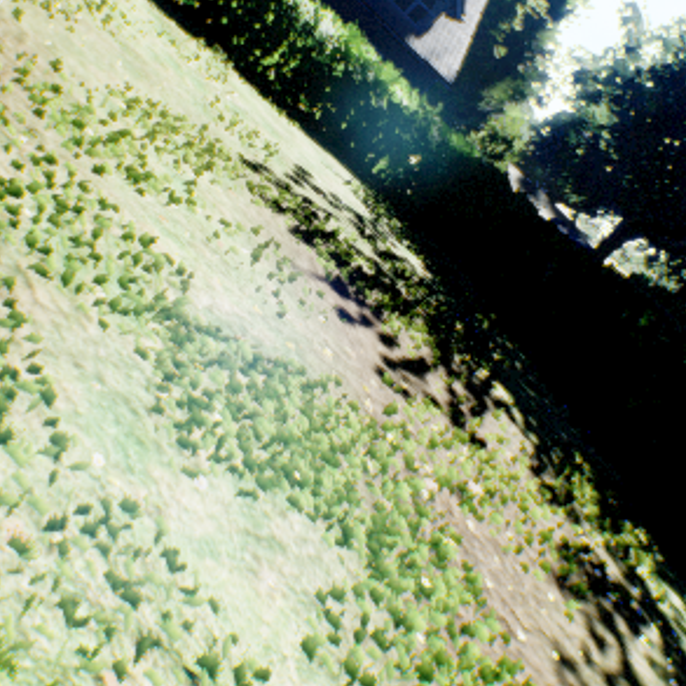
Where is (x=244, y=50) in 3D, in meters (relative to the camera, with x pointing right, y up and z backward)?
(-2.32, 6.87, -16.54)

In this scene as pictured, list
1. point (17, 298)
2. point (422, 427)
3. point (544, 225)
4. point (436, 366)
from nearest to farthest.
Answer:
point (17, 298) → point (422, 427) → point (436, 366) → point (544, 225)

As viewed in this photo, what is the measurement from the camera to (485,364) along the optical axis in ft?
36.6

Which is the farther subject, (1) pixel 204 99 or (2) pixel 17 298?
(1) pixel 204 99

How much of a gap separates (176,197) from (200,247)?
2.02ft

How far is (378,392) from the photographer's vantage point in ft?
22.4

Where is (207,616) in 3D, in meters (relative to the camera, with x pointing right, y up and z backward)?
(-0.58, -1.12, -3.44)

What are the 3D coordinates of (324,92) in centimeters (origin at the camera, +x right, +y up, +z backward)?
(-47, 606, -1717)

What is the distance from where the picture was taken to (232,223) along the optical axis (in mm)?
7615

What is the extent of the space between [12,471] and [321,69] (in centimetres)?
1553

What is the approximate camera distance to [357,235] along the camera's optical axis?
11556 millimetres

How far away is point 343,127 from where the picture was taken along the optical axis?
19.3 meters

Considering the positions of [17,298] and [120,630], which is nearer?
[120,630]

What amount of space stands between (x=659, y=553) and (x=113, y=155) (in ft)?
27.9

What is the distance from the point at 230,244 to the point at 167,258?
1.58 meters

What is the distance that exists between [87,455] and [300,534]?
1.36 m

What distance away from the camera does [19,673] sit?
2.59 meters

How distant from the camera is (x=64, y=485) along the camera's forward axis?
3.31 meters

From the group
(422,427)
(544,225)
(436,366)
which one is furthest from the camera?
(544,225)

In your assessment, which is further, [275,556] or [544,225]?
[544,225]

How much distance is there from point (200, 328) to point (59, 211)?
1202mm

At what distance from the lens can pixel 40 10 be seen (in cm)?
842

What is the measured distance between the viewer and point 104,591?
10.0 ft
